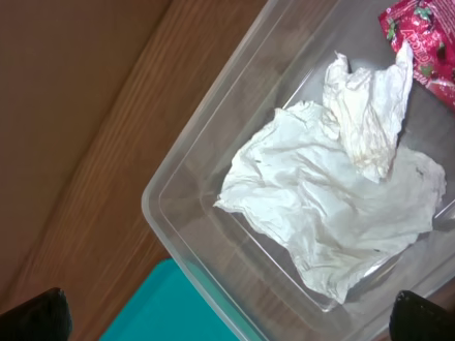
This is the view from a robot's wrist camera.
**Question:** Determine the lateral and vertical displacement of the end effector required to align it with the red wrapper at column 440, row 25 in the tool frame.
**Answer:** right 154 mm, up 76 mm

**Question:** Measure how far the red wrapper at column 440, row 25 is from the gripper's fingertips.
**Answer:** 263 mm

